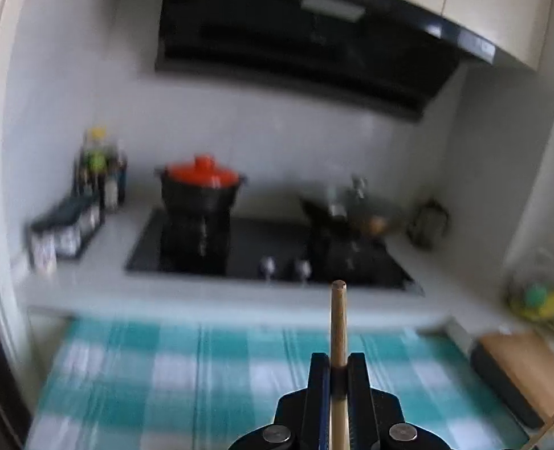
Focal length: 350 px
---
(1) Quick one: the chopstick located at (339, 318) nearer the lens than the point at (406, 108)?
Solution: Yes.
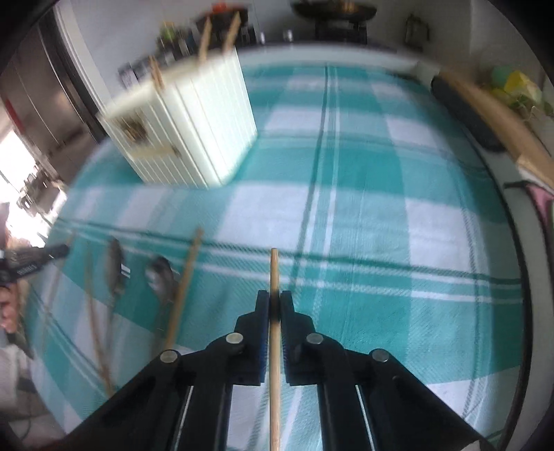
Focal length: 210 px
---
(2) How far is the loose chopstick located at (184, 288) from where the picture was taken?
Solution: 17.7cm.
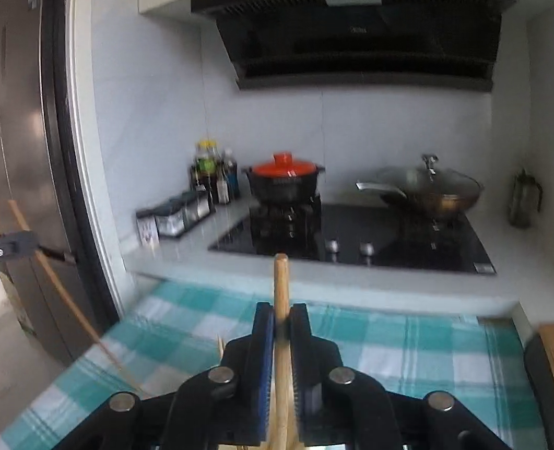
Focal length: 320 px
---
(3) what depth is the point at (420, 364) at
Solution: 50.3cm.
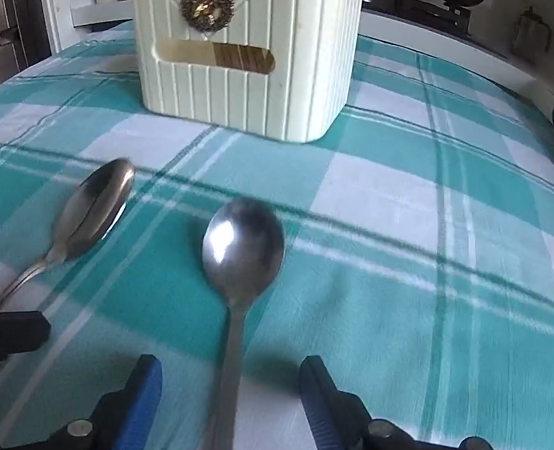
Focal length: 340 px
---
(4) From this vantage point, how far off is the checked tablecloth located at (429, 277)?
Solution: 16.4cm.
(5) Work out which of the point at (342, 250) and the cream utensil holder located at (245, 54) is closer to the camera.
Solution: The point at (342, 250).
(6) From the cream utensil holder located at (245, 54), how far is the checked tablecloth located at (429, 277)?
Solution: 17.5cm.
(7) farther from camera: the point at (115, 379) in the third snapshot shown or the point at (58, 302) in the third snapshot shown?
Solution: The point at (58, 302) in the third snapshot shown.
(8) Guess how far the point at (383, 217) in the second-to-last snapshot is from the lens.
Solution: 100.7cm.
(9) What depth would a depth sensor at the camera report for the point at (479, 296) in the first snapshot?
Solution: 91.7cm.
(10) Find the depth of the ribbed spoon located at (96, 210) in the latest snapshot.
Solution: 15.5cm.
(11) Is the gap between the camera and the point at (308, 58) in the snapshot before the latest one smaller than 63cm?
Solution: No.
